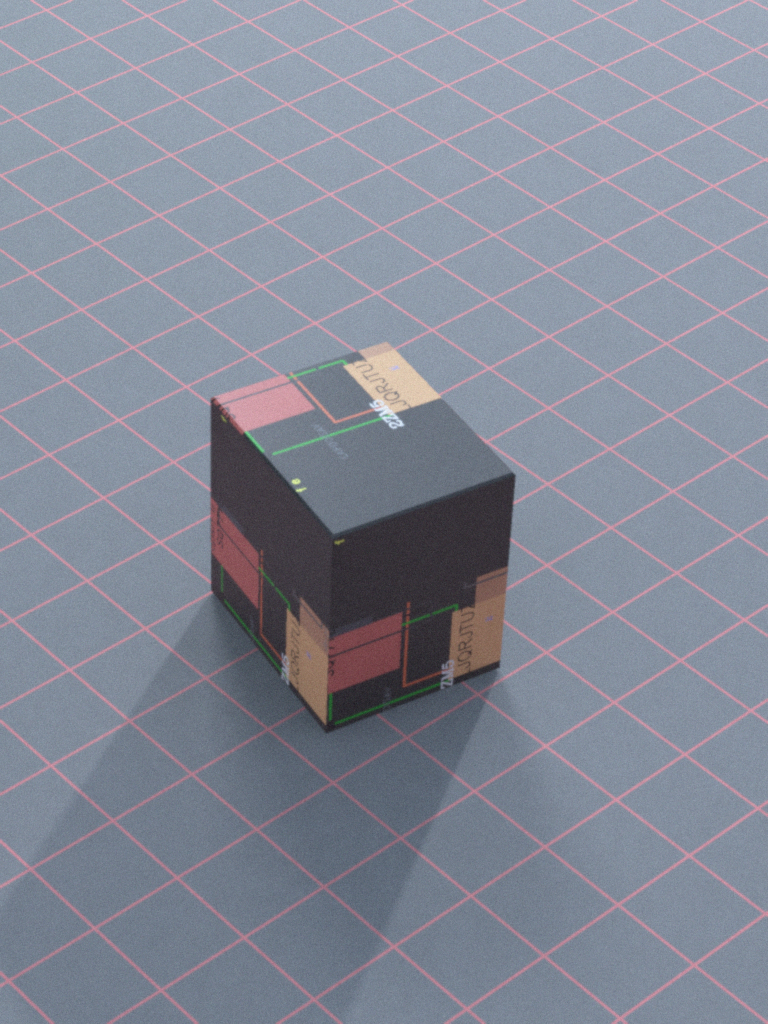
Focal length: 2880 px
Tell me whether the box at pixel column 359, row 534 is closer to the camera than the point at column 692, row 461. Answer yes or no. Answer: yes
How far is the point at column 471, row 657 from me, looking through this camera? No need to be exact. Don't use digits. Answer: eighty-three centimetres
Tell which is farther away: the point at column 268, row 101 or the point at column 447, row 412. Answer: the point at column 268, row 101
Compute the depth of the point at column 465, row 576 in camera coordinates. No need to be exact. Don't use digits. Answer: eighty-one centimetres
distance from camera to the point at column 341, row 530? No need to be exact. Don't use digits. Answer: seventy-seven centimetres
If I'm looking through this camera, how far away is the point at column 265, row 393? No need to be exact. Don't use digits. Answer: eighty-two centimetres
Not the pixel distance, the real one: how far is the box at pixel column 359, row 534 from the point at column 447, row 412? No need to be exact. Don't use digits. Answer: six centimetres
